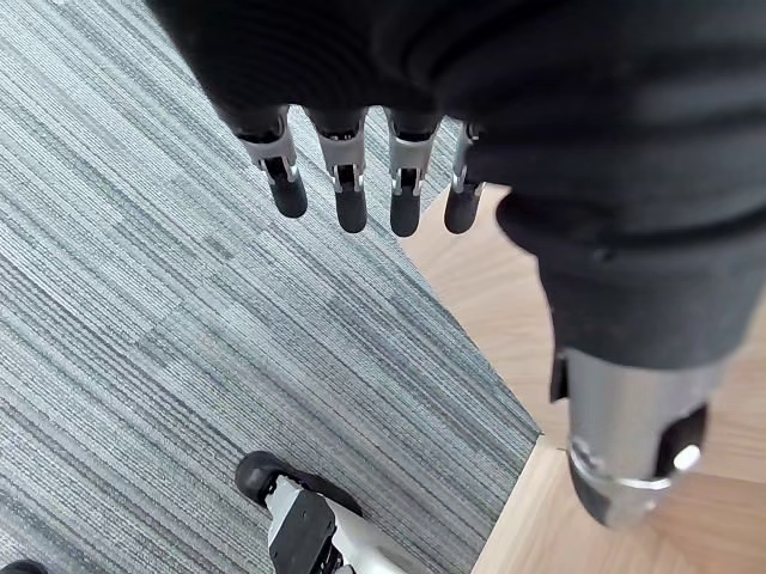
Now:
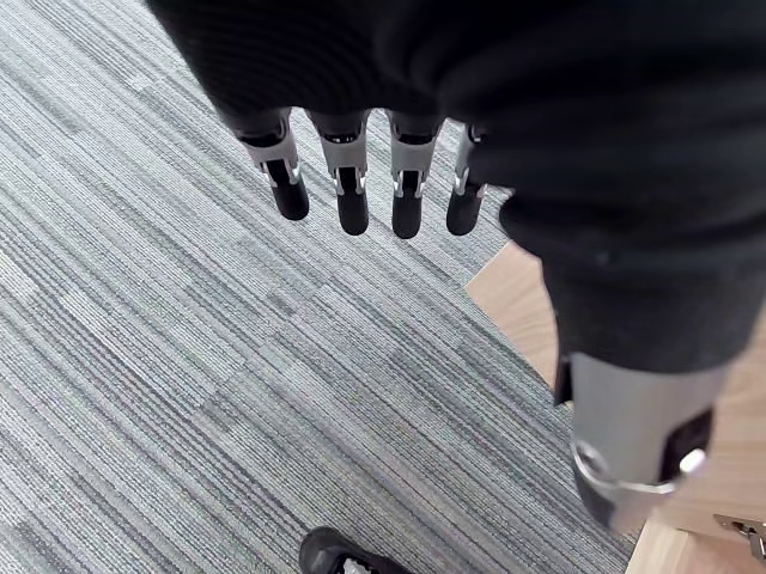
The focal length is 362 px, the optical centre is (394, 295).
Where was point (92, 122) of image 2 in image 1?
[6, 36]
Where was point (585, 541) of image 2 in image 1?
[485, 459]
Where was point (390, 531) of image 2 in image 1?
[321, 453]
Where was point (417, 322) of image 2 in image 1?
[354, 272]
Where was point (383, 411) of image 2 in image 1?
[319, 352]
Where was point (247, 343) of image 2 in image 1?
[183, 284]
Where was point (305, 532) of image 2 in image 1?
[242, 456]
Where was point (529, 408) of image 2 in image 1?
[449, 352]
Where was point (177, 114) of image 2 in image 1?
[104, 35]
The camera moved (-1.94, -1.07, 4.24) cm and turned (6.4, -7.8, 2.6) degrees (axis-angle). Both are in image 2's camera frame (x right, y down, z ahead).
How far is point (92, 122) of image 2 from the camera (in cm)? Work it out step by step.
Match in image 1: (6, 36)
Lens distortion: too large to triangulate
Depth ≈ 59.4 cm
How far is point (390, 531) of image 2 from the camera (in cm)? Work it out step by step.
Match in image 1: (321, 453)
Lens distortion: small
With the camera's turn undone = (321, 453) rotated by (-6.4, 7.8, -2.6) degrees = (377, 503)
Disparity in y = 503 - 531 = -28 px
Pixels from centre = 503 - 295 = 208 px
Depth = (focal length · move down - pixels from centre · move ahead) / disparity = (362 · (-1.07) - 208 · 4.24) / (-28) = (-387.34 - 881.92) / (-28) = -1269.26 / (-28) = 45.3 cm
